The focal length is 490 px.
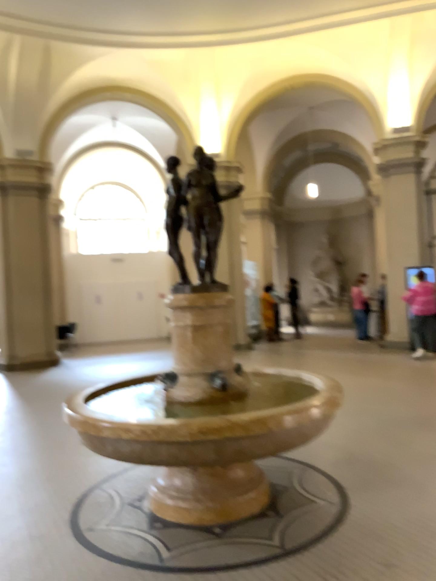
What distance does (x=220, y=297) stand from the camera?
345cm

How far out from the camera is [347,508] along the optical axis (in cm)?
325

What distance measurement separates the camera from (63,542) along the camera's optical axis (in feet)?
9.97

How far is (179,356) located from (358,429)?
2.34 m

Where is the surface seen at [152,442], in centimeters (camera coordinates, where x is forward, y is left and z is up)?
(271, 37, -85)

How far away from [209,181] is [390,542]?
254cm

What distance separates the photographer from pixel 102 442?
9.53 ft

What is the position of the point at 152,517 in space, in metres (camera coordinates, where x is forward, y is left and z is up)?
(3.28, 0.45, -1.53)

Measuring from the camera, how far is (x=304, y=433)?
284 cm

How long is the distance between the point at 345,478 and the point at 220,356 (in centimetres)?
139

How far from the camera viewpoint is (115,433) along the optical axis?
2.79 meters

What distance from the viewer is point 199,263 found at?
11.7ft

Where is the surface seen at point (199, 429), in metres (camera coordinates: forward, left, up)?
(2.67, 0.10, -0.76)

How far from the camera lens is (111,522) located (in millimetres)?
3260

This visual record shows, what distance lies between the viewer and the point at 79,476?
4102 mm

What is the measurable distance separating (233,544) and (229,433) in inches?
29.2

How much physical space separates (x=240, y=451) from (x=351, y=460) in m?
1.78
